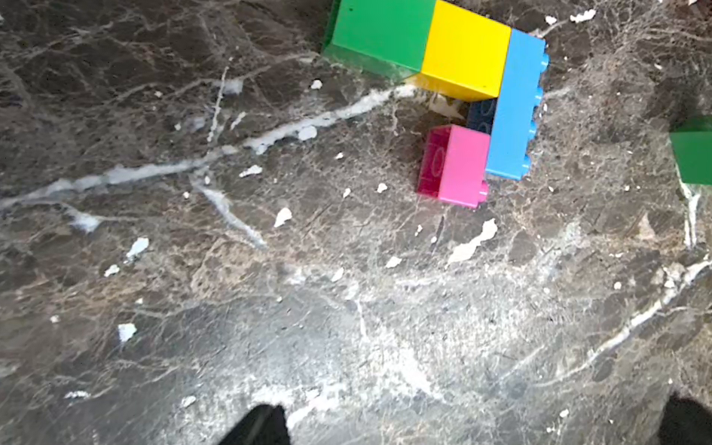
In terms of depth, which comes first from the camera: pixel [74, 171] or pixel [588, 15]? Answer in a sentence. -> Between pixel [588, 15] and pixel [74, 171], the nearer to the camera turns out to be pixel [74, 171].
How far is pixel [181, 158] from me, looking through this camera? Answer in a sentence. -> Seen from the camera, pixel [181, 158] lies at a depth of 22.7 cm.
Where along the depth axis is pixel [344, 76], counting from the camera? Tell me briefly. -> The photo places pixel [344, 76] at a depth of 23.4 cm.
the depth at pixel [401, 209]? Tell me briefly. -> The camera is separated from pixel [401, 209] by 24.7 cm.
How far back from the lens is pixel [567, 407]? Answer in a sentence. -> In this image, the depth of pixel [567, 407] is roughly 27.7 cm.
From the camera, how far is pixel [457, 381]? Tell me briefly. -> The distance from the camera to pixel [457, 381] is 26.2 cm.
